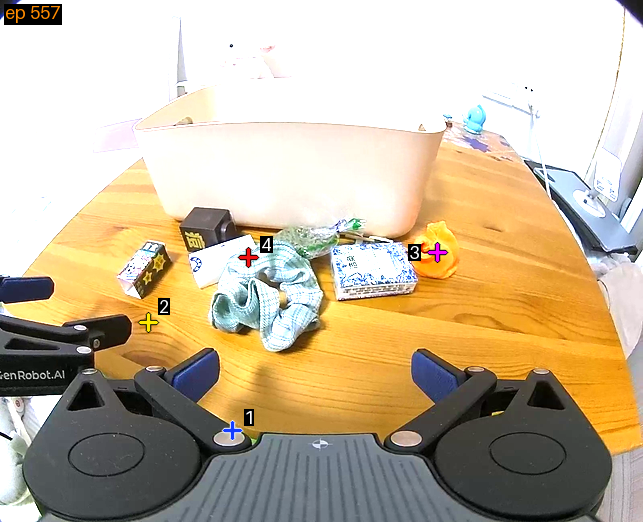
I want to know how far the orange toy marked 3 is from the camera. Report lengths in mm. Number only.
243
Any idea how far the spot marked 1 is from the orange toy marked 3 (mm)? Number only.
227
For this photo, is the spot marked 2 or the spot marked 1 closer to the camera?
spot marked 1
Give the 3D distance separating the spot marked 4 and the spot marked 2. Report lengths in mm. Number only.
104
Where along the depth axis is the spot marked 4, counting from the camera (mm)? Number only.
206
